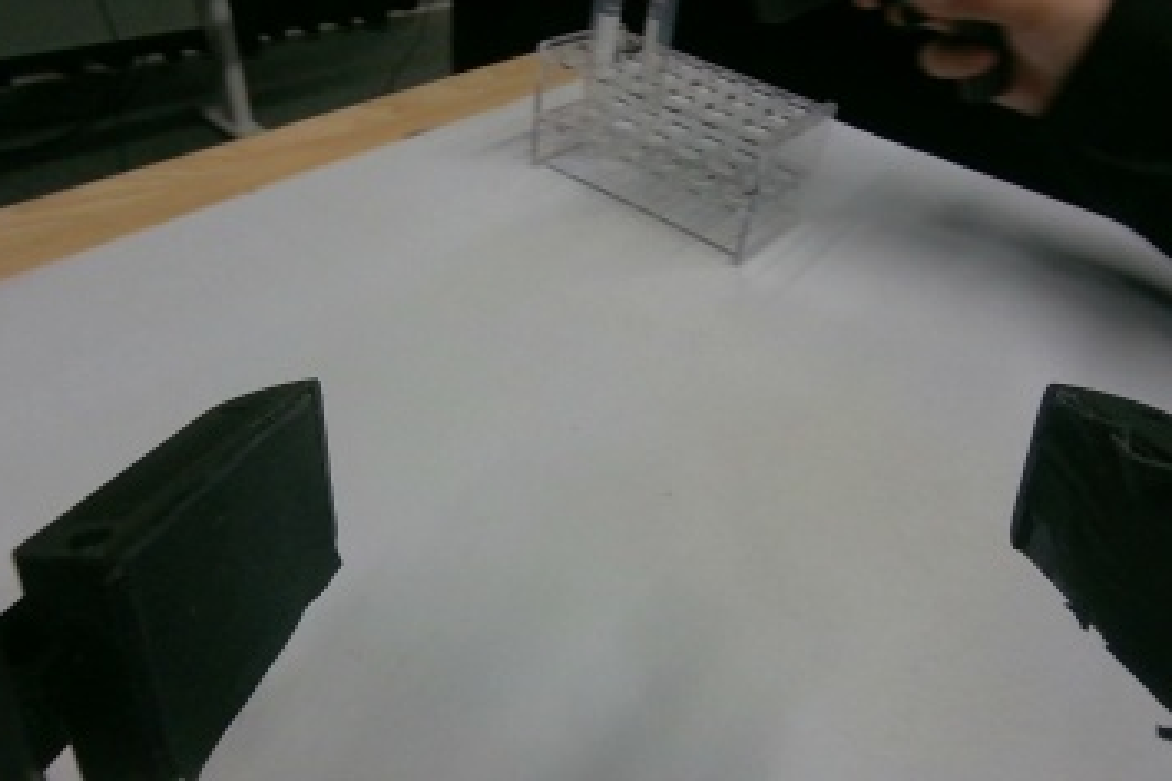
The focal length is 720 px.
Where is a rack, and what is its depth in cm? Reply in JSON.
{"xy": [683, 137], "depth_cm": 39.0}
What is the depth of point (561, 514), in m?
0.258
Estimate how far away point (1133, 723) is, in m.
0.227
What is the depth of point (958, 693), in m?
0.227
